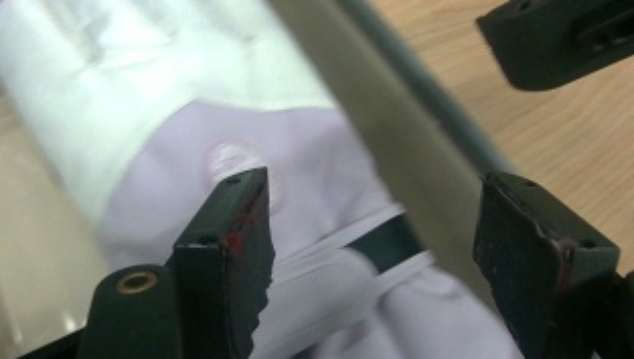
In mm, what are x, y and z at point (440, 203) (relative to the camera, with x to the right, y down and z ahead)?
(51, 10, 180)

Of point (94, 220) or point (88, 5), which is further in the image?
point (88, 5)

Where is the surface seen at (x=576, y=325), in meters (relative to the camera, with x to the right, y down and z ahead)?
(0.046, 0.026, 0.075)

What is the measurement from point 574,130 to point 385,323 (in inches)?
8.21

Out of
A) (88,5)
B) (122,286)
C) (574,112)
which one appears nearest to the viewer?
(122,286)

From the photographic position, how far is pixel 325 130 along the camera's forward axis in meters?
0.171

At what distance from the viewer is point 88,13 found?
0.165m

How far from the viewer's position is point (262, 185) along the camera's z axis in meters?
0.095

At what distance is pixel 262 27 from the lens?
0.608 ft

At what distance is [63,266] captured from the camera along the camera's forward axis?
205 millimetres

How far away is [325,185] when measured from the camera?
0.162 m

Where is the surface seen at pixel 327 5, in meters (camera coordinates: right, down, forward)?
(0.005, -0.077, 0.196)

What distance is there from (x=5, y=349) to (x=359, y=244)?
0.154 metres

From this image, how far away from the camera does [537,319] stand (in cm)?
7.9

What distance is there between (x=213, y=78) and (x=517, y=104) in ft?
0.667

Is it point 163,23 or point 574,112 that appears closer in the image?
point 163,23

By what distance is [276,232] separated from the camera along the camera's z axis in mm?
147

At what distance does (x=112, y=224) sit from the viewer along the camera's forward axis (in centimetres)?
14.1

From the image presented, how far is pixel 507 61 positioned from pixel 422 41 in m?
0.207

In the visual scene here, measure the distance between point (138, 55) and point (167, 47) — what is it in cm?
1.1

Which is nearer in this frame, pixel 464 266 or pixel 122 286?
pixel 122 286

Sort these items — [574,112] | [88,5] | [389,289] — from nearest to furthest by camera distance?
1. [389,289]
2. [88,5]
3. [574,112]

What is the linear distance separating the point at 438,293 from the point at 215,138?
92mm
